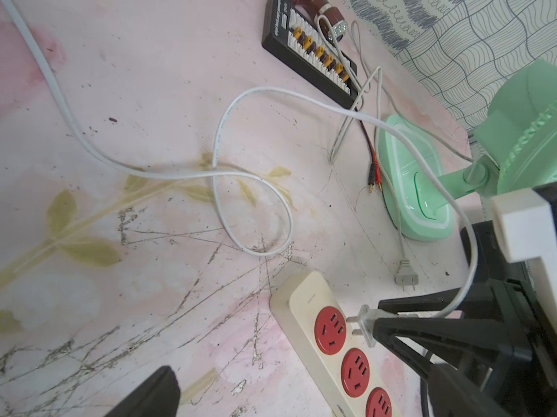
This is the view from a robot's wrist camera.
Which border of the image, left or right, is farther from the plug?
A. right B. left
B.
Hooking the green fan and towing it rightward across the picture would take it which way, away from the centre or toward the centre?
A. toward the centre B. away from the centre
B.
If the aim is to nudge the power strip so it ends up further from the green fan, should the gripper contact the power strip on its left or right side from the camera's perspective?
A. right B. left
A.
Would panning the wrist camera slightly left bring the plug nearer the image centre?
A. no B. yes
A.
